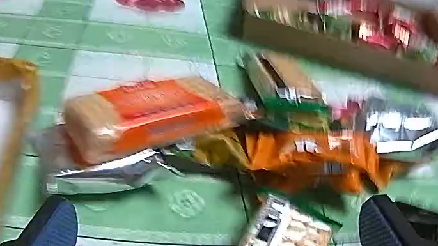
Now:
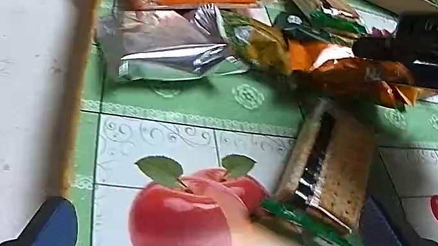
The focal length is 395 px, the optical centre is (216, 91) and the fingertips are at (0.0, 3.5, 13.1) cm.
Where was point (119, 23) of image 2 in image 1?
[48, 137]
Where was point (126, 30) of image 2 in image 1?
[54, 144]
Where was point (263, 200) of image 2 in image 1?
out of view
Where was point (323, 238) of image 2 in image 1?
out of view
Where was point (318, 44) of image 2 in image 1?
[277, 133]
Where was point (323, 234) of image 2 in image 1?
out of view
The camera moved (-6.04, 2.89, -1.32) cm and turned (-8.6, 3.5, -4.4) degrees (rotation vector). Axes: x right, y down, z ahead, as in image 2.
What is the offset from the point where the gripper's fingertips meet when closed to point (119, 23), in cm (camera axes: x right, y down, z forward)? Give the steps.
Match in image 1: (48, 137)
Lens distortion: too large to triangulate
Depth by eye ≈ 24.6 cm
Right of the camera ≈ -6.2 cm
Down from the camera ≈ -4.4 cm
Offset = (right, down, depth) - fingertips = (-6.2, -4.4, 24.6) - (0.0, 3.5, 13.1) = (-6.2, -7.9, 11.5) cm
Is that point where the fingertips would close? no
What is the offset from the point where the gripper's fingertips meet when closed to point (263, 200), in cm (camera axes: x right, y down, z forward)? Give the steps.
Match in image 1: out of view, so can't triangulate
Depth by eye ≈ 20.7 cm
Right of the camera ≈ 2.5 cm
Down from the camera ≈ 5.9 cm
Offset = (right, down, depth) - fingertips = (2.5, 5.9, 20.7) - (0.0, 3.5, 13.1) = (2.5, 2.4, 7.6) cm
Is that point where the fingertips would close? no
